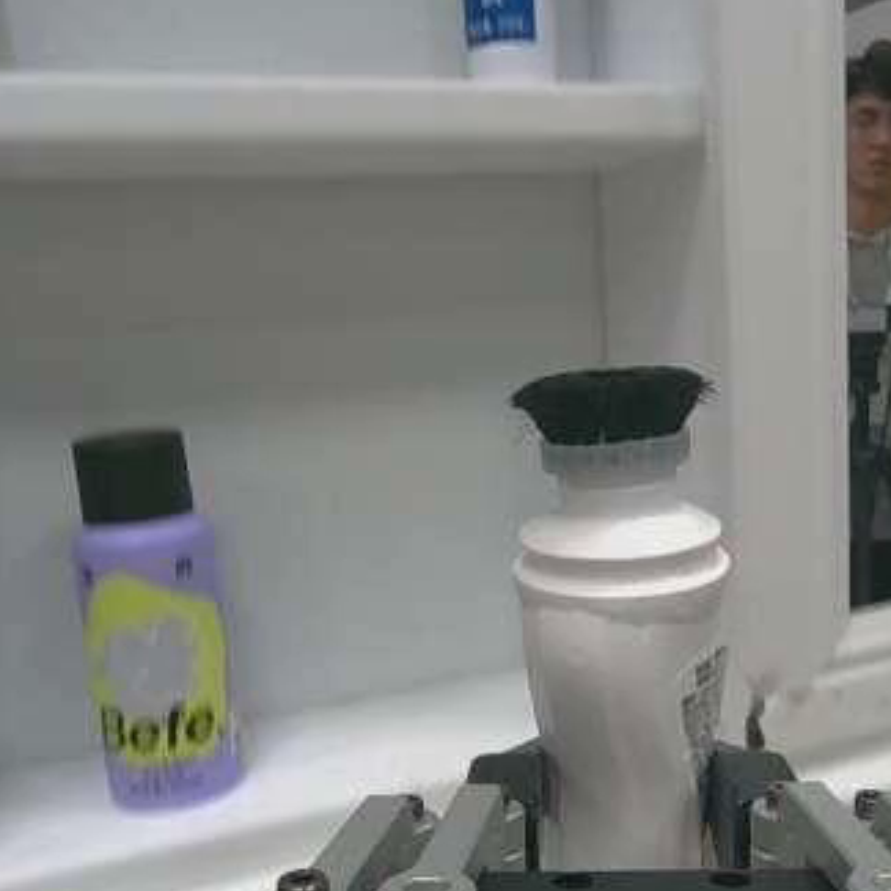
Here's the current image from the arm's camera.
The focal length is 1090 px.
Query: Give your best guess for how wide the purple bottle is. Give it in meters. Answer in JSON.
Result: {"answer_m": 0.04}
Query: What distance separates the purple bottle from the camera (meters)? Answer in JSON.
Result: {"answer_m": 0.32}
Query: Work out how long the purple bottle is. Give it in meters. Answer in JSON.
Result: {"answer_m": 0.12}
